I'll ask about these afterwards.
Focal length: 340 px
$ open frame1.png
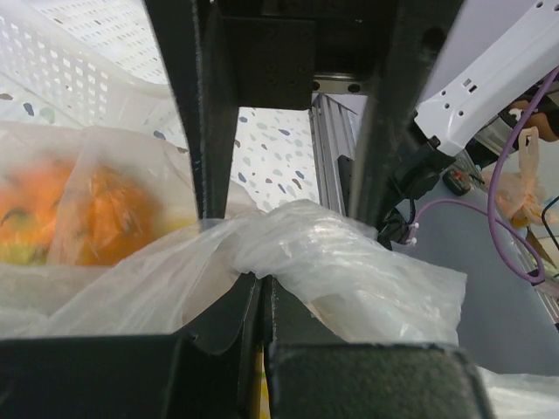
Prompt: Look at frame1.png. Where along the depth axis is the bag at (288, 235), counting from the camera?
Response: About 12 cm

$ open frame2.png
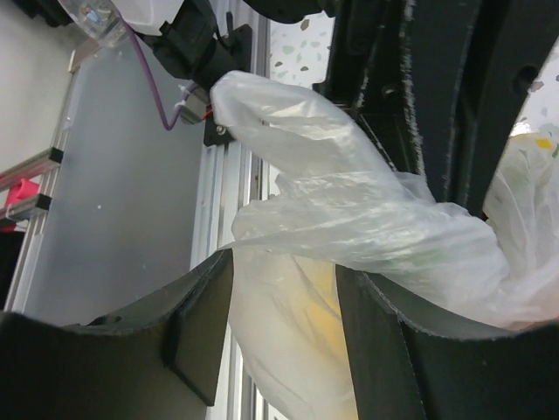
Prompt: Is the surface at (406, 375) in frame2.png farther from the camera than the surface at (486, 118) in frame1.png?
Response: No

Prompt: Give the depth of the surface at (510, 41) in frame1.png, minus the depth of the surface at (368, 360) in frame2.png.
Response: 25 cm

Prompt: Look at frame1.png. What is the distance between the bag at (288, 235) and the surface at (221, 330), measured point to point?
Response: About 5 cm

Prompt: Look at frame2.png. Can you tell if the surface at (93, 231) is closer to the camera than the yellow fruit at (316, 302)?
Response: No

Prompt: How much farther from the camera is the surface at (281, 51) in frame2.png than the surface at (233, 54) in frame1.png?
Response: 33 cm

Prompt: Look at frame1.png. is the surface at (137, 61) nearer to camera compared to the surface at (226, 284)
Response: No

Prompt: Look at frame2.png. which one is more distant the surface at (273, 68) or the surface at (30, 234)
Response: The surface at (30, 234)

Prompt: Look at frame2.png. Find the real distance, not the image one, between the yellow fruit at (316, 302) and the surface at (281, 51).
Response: About 42 cm

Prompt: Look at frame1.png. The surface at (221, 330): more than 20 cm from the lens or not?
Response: No

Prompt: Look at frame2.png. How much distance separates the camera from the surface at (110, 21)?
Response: About 70 cm

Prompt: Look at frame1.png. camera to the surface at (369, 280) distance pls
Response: About 12 cm

